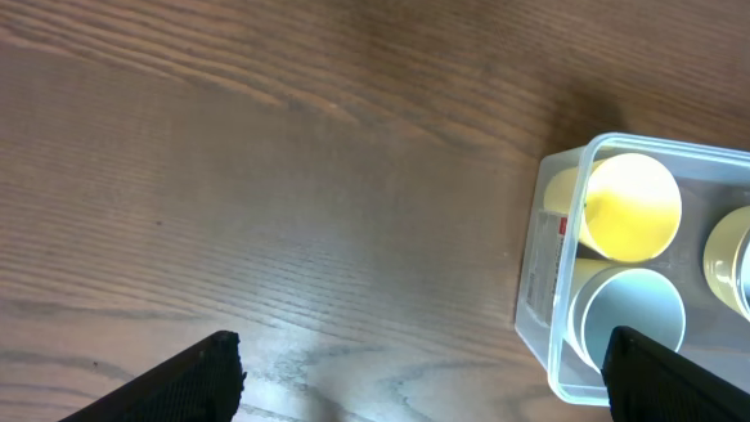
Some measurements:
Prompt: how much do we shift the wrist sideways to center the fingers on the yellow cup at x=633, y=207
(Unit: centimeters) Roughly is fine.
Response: 17 cm right

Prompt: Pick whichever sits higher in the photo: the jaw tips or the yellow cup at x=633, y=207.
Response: the yellow cup at x=633, y=207

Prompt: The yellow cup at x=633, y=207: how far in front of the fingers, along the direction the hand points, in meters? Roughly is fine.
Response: 0.21 m

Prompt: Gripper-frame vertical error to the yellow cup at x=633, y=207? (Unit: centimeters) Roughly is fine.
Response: 7 cm down

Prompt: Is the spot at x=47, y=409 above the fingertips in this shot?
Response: no

